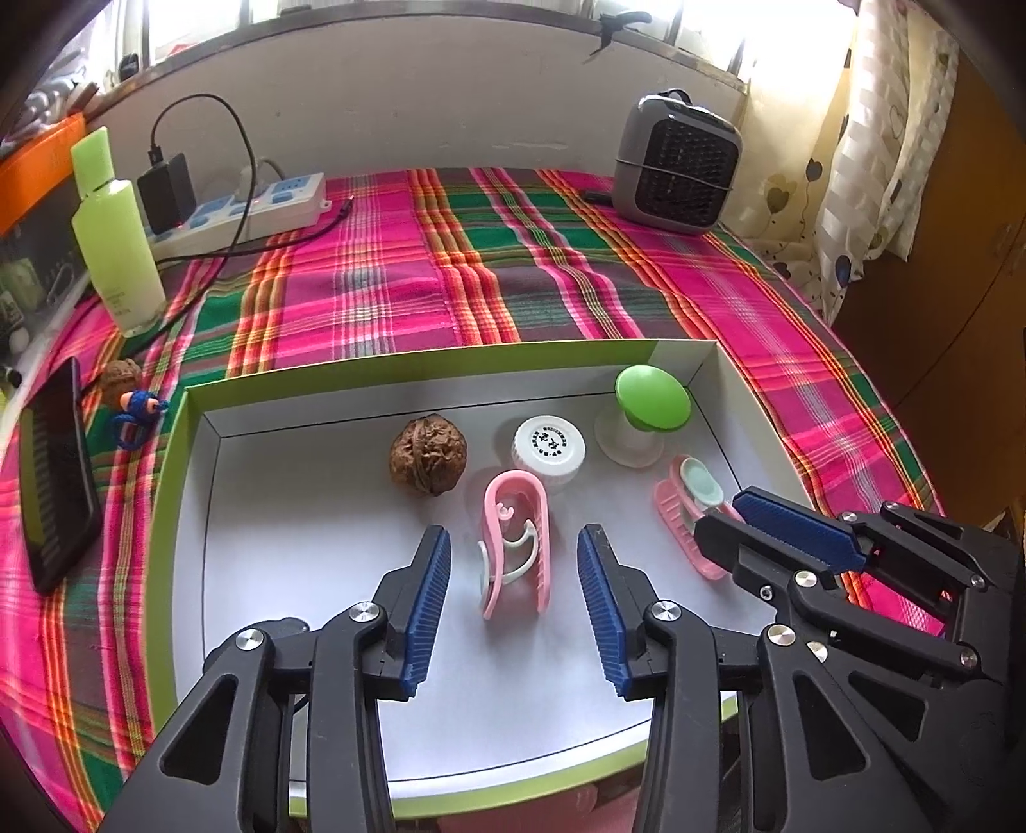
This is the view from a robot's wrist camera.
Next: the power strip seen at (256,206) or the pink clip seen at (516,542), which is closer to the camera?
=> The pink clip, by the look of it.
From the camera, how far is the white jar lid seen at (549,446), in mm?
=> Roughly 143 millimeters from the viewpoint.
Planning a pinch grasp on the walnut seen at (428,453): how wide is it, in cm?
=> Close to 2.7 centimeters.
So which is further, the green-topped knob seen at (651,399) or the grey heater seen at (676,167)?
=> It would be the grey heater.
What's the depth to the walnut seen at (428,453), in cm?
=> Depth: 13.1 centimeters.
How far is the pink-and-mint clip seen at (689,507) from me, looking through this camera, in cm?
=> Somewhere near 13.8 centimeters.
